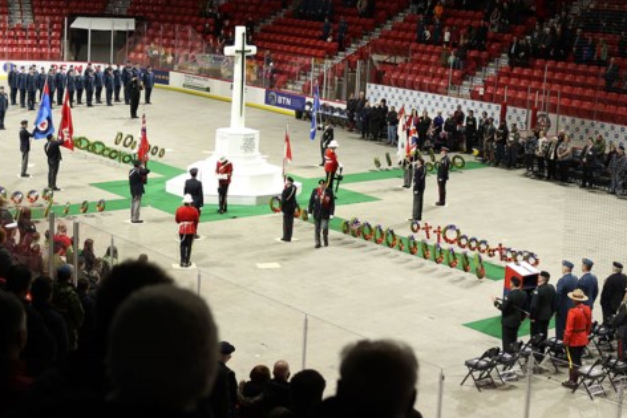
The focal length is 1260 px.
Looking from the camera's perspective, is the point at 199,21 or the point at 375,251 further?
the point at 199,21

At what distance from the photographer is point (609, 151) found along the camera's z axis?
89.7ft

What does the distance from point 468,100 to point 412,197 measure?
23.6 ft

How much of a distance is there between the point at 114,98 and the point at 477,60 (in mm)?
10710

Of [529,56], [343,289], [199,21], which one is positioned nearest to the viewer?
[343,289]

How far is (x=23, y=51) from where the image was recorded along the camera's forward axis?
1645 inches

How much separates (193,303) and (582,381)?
1277 cm

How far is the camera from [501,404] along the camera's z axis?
13.4m

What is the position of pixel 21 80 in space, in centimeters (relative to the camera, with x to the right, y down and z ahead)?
(-782, -345, 3370)

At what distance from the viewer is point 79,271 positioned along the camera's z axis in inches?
556

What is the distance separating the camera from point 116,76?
36075mm

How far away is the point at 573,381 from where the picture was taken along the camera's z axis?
14184 millimetres

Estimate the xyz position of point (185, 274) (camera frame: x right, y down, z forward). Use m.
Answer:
(-1.86, 0.94, 18.23)

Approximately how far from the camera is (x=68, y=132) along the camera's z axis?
25200 millimetres

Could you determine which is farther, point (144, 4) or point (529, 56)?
point (144, 4)

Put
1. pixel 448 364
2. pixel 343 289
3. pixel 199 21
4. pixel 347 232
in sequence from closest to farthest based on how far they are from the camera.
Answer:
1. pixel 448 364
2. pixel 343 289
3. pixel 347 232
4. pixel 199 21

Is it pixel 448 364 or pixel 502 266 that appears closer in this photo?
pixel 448 364

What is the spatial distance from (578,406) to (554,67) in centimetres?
1913

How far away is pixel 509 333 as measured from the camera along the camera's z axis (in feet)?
49.8

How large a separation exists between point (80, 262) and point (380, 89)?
804 inches

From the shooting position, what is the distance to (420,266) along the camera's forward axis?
1989cm

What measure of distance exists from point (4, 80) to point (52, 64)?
1882 millimetres

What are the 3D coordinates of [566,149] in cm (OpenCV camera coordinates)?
(556, -131, 2793)
